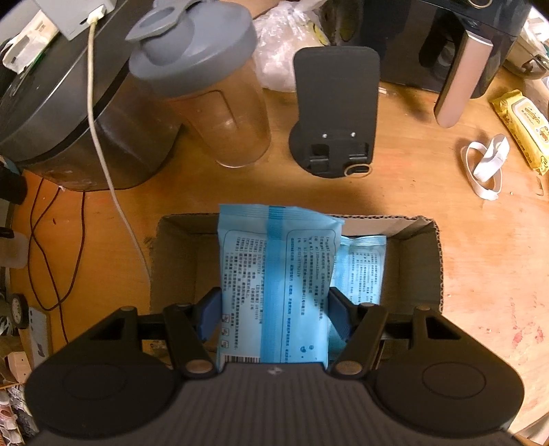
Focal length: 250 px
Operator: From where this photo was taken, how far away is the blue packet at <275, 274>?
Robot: Roughly 12.9 cm.
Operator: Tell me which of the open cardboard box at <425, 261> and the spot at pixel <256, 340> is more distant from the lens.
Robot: The open cardboard box at <425, 261>, it's more distant.
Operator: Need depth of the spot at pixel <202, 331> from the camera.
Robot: I'd estimate 9.3 cm.
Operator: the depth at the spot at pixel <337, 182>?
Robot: About 25.6 cm.
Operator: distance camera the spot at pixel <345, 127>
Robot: Approximately 18.9 cm.
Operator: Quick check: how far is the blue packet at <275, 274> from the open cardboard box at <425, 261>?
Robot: Roughly 13.0 cm.
